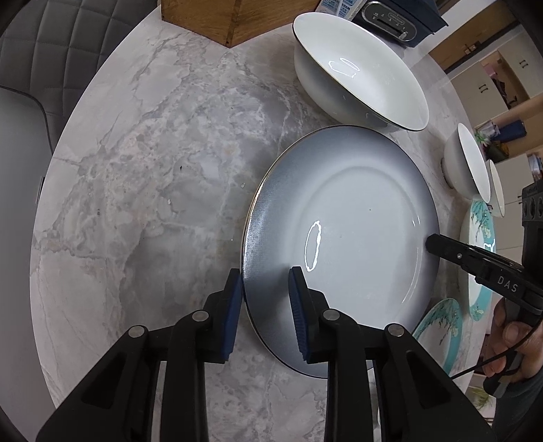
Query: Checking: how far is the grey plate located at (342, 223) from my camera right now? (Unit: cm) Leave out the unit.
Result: 14.7
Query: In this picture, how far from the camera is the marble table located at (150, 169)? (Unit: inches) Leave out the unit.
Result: 5.3
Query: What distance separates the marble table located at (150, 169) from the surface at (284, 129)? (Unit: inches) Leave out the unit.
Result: 4.4
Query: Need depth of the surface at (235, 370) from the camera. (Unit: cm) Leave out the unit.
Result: 12.4
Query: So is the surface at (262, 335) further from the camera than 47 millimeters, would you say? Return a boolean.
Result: True
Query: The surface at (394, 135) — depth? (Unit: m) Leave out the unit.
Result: 0.225
